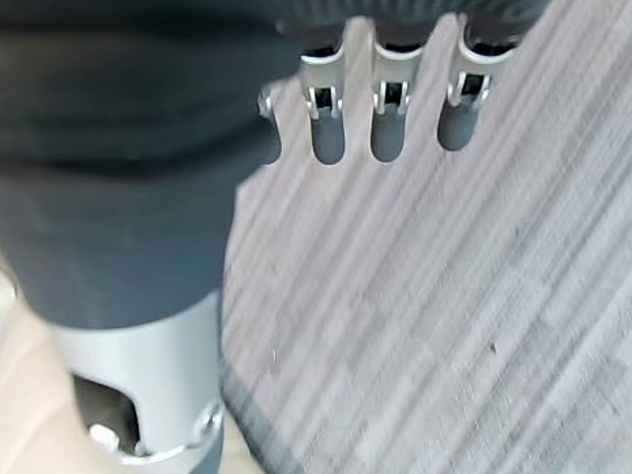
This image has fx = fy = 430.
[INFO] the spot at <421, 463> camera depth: 691 mm.
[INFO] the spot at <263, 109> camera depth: 61 mm.
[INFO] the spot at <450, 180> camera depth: 758 mm.
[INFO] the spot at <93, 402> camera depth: 102 mm.
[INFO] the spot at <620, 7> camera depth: 643 mm.
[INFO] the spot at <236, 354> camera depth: 1004 mm.
